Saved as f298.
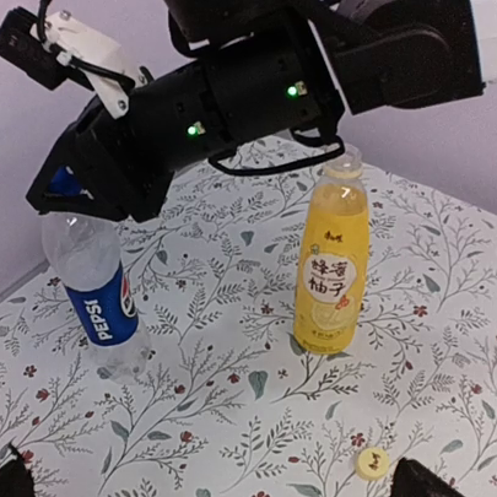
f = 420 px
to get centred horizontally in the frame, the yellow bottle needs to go left.
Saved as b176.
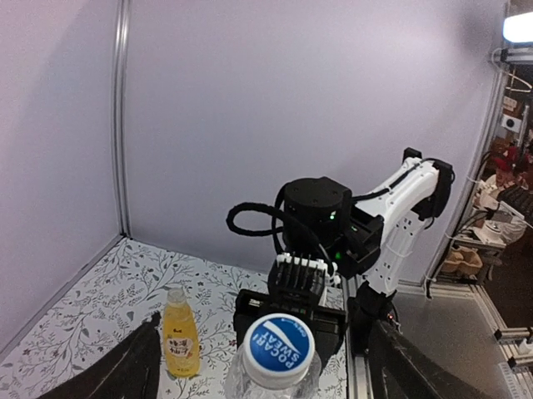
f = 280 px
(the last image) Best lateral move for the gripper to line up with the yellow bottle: left.
